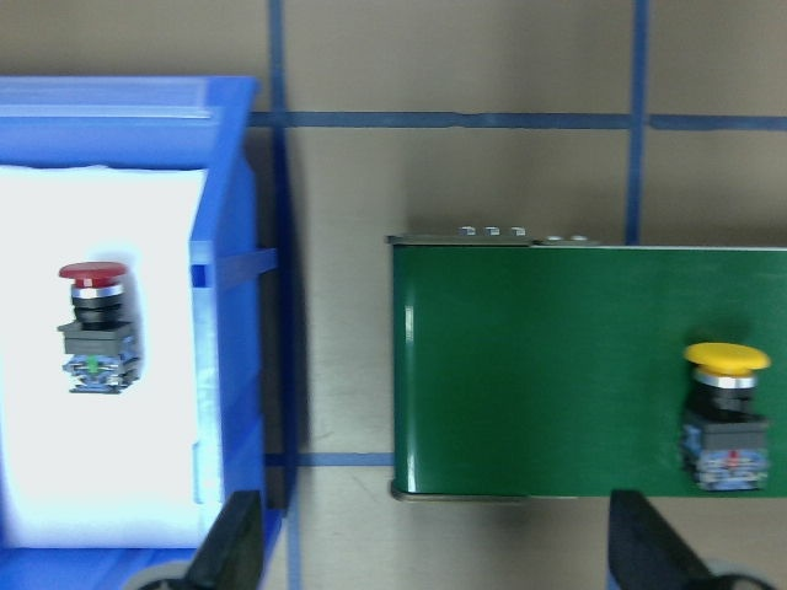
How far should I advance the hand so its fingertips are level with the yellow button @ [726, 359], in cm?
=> ~16.2 cm.
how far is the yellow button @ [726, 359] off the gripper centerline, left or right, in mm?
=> Right: 171 mm.
